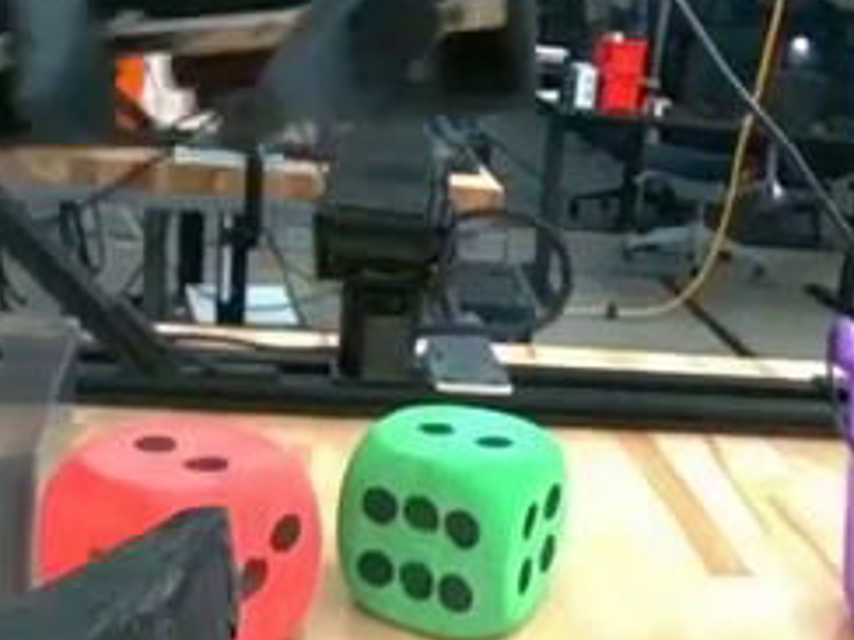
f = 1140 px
would the green die at column 453, row 487 be more than 4.1 centimeters across
Format: JSON
=> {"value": true}
Find the depth of the red dice at column 152, row 470. Measure in centimetres. Format: JSON
=> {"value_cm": 42}
If I'm looking through this camera, how far away is the green die at column 453, row 487 (centimetres)? Format: JSON
=> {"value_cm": 46}
